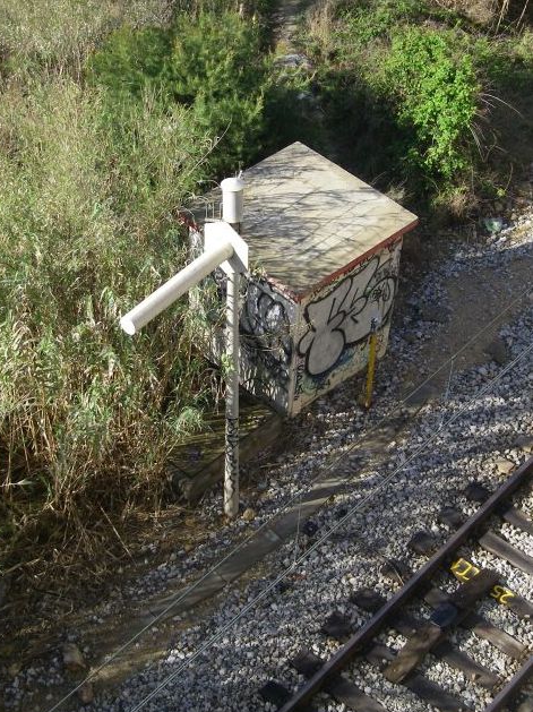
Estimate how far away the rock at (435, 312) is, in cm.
1080.5
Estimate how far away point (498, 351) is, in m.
10.242
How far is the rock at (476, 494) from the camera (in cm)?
853.1
